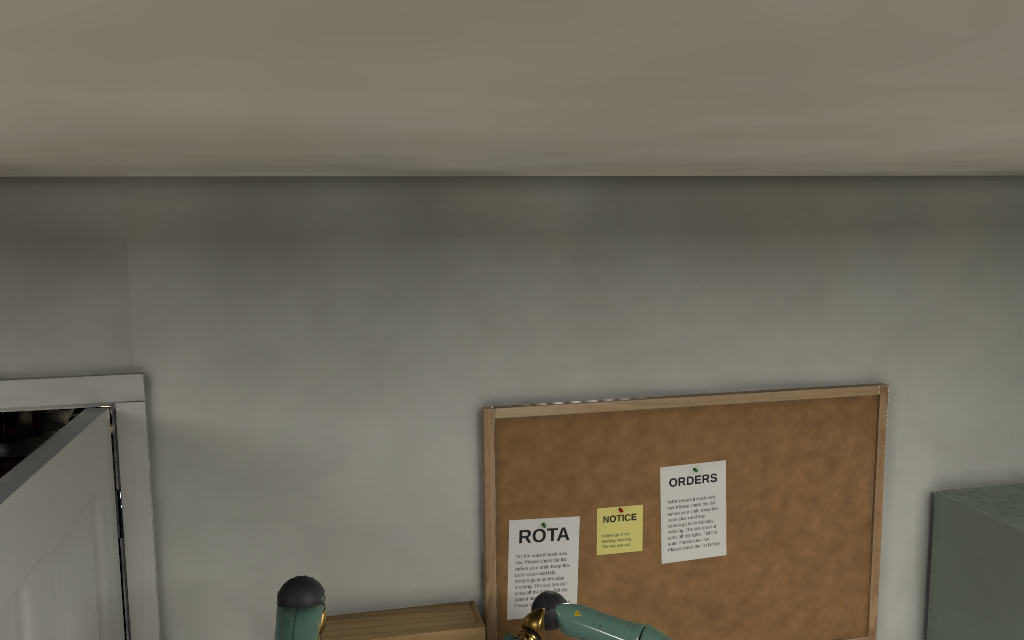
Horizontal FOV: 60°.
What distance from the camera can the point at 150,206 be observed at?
1.588 meters

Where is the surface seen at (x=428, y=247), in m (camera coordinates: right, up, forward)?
(-0.159, 0.138, 1.708)

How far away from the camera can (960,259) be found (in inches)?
77.77

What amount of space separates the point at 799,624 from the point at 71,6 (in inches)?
81.00

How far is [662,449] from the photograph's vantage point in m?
1.856

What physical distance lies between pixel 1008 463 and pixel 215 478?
1750 mm

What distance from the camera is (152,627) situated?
166.8 centimetres

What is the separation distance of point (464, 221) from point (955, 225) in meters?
1.090

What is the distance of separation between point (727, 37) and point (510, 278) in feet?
4.868

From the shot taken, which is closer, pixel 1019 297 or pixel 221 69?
pixel 221 69

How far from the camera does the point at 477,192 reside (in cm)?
171.6

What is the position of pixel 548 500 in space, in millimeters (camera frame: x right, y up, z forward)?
(74, -365, 1814)

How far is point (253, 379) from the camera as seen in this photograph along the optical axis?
1666mm

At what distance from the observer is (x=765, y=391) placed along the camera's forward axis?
1.890m

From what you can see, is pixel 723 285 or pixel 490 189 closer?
pixel 490 189

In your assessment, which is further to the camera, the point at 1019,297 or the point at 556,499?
the point at 1019,297

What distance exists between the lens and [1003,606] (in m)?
1.823

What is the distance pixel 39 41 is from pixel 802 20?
0.222 m

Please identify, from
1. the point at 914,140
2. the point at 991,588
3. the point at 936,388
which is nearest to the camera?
the point at 914,140

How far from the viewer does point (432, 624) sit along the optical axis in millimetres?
1714

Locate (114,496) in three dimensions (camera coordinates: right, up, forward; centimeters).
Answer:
(-72.2, -32.1, 162.7)

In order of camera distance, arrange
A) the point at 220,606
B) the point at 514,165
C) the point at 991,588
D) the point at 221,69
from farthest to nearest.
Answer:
the point at 991,588 > the point at 220,606 > the point at 514,165 > the point at 221,69

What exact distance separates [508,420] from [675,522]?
1.416 ft
